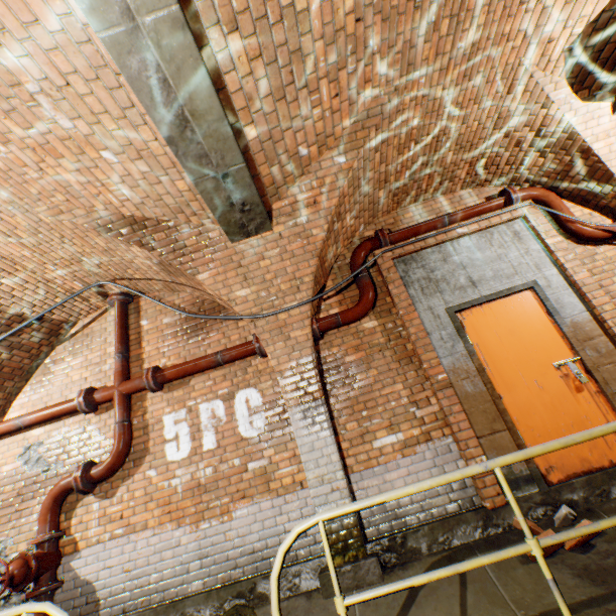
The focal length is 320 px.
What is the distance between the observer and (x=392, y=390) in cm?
413

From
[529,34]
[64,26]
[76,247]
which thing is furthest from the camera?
[76,247]

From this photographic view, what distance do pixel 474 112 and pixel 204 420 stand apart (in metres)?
5.23

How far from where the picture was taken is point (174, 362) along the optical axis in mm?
4778

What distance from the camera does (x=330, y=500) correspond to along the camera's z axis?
3598 mm

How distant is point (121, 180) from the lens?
10.8 ft

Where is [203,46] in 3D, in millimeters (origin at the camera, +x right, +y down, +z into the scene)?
(-775, -1935, 2370)

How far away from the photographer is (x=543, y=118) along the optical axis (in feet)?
13.1

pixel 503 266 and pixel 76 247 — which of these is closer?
pixel 76 247

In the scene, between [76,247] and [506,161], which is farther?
[506,161]

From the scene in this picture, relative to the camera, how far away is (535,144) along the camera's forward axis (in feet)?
14.1

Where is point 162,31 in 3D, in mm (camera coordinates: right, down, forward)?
(-960, -1829, 2119)

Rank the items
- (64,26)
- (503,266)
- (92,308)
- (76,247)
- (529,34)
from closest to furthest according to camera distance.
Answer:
(64,26)
(529,34)
(76,247)
(503,266)
(92,308)

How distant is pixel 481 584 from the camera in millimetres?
2847

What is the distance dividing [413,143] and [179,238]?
10.5ft

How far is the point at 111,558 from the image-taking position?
389 cm

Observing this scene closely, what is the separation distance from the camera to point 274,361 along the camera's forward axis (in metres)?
4.26

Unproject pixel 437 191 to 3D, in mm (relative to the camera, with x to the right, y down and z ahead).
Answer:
(2040, -1850, 5062)

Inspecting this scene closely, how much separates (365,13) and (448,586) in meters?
5.06

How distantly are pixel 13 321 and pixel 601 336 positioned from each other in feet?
25.5

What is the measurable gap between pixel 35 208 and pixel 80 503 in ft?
12.0

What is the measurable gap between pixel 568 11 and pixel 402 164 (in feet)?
6.57

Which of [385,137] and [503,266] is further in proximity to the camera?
[503,266]
